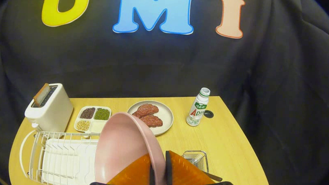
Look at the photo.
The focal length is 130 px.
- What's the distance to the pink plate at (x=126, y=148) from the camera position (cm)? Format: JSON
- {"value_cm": 20.5}
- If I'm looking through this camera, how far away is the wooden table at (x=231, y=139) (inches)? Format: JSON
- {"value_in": 19.4}
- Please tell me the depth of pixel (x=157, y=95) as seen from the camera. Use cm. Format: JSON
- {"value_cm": 72.6}
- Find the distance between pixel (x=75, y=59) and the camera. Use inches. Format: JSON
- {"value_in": 19.7}
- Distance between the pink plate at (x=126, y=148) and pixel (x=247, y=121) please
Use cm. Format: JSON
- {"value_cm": 88.2}
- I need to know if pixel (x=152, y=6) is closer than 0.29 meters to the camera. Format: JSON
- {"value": false}
